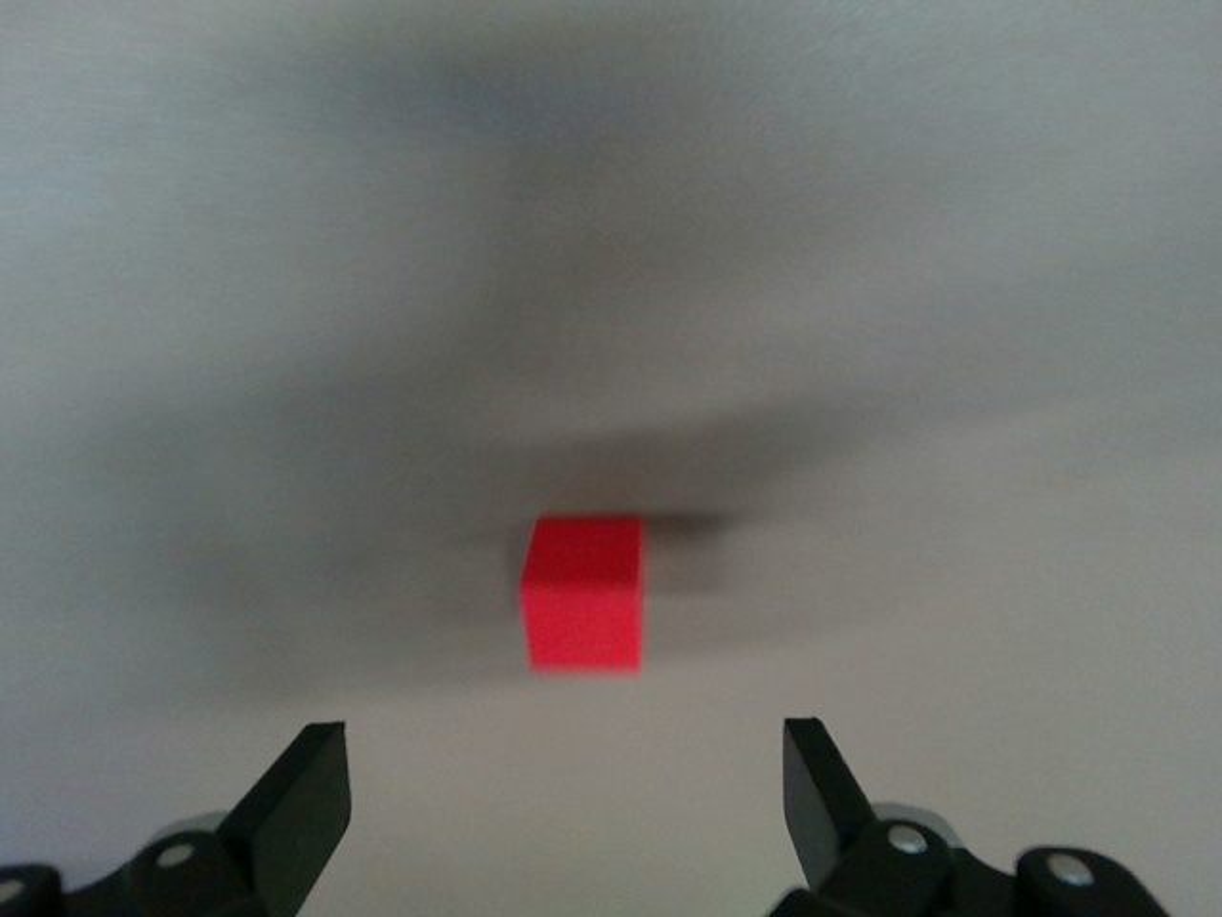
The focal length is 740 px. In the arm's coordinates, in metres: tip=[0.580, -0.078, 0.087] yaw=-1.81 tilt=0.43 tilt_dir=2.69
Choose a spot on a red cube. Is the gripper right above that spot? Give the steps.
Red cube: at (583, 591)
Going straight down, the gripper lands at: (607, 492)
Gap right in the picture ≈ -0.005 m
Gap up in the picture ≈ -0.013 m
Picture right, in the arm's axes = (cos(yaw), sin(yaw)) = (cos(-1.81), sin(-1.81)) = (-0.237, -0.972)
Picture up, in the arm's axes = (-sin(yaw), cos(yaw)) = (0.972, -0.237)
Move = gap right × picture right + gap up × picture up = -0.005 × (-0.237, -0.972) + (-0.013) × (0.972, -0.237) = (-0.011, 0.008) m
New position = tip + move = (0.580, -0.078) + (-0.011, 0.008) = (0.569, -0.070) m
Distance to move = √((-0.011)² + 0.008²) = 0.014 m
Lined up (within 0.02 m)? 0.014 < 0.02, so yes
